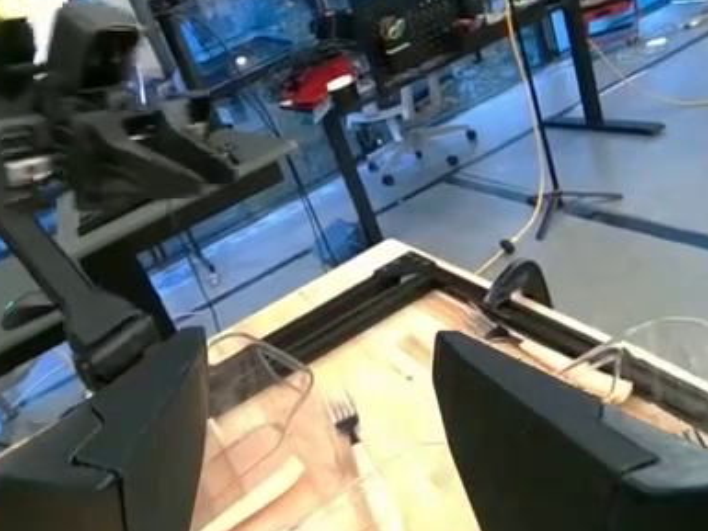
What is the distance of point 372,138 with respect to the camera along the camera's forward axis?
3844 mm

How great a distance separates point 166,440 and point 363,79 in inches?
99.27

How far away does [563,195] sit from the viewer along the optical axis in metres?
2.80

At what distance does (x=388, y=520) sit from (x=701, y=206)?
91.15 inches

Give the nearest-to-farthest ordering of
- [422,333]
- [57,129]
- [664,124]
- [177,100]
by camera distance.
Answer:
[57,129]
[177,100]
[422,333]
[664,124]

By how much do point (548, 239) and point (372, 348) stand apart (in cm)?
200.4

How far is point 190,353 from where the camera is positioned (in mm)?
90

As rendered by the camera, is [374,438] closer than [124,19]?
No

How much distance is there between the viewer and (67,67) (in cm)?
36.1

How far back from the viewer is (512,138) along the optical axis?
368.2 centimetres

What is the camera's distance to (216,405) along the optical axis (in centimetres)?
65.9

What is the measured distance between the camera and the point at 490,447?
0.290 ft

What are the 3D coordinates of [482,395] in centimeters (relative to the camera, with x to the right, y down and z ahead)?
(1.8, 1.9, 9.0)

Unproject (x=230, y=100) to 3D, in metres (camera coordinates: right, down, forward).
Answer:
(-0.672, -0.897, 3.151)

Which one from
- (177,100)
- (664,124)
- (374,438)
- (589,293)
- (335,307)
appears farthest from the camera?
(664,124)

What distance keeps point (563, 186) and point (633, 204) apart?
0.41 meters

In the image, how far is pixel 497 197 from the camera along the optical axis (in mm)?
3031

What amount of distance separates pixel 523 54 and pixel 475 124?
4.795 ft

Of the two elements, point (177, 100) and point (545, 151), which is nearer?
point (177, 100)

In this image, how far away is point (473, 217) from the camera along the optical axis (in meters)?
2.93

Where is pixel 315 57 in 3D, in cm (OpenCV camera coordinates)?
(-18.6, -96.9, 275.0)

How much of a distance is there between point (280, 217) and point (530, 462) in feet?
12.26

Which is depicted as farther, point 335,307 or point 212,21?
point 212,21
